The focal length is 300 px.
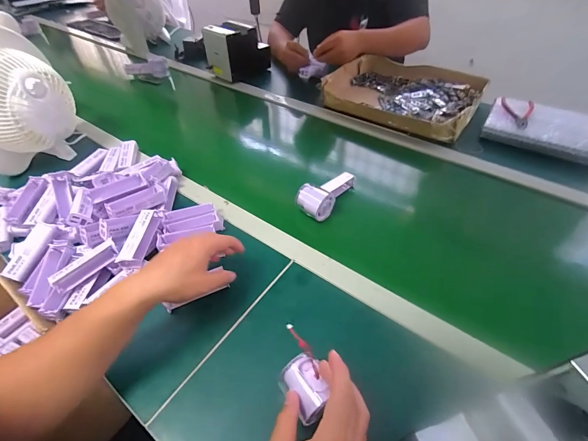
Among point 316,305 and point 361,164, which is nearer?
point 316,305

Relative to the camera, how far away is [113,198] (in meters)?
0.55

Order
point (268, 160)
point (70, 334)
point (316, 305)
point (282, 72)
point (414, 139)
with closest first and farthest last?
point (70, 334) → point (316, 305) → point (414, 139) → point (282, 72) → point (268, 160)

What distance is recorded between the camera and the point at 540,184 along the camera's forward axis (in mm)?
661

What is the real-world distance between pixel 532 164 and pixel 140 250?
2.743 feet

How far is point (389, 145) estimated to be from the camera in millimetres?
796

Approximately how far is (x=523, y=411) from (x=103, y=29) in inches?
78.15

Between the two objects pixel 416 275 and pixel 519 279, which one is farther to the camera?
pixel 416 275

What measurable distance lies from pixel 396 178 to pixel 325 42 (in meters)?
1.33

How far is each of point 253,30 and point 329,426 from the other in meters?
1.09

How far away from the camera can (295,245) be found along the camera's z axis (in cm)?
55.4

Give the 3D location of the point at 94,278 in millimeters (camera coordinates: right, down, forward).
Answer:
(-318, 92, 484)

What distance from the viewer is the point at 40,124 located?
647 millimetres

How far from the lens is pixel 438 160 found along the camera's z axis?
0.74 meters

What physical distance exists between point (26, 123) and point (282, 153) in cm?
205.8

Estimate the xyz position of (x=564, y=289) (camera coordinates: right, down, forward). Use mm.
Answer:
(634, 162, 714)

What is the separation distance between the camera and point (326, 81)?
0.89m

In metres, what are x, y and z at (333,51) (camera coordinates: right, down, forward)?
(0.118, -0.507, 0.913)

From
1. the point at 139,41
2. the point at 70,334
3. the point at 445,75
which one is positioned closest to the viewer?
the point at 70,334

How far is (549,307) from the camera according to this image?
0.74 metres

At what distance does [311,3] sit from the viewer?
112.7 centimetres

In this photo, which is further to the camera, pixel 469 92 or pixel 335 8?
pixel 335 8

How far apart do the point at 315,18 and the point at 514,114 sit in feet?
2.65
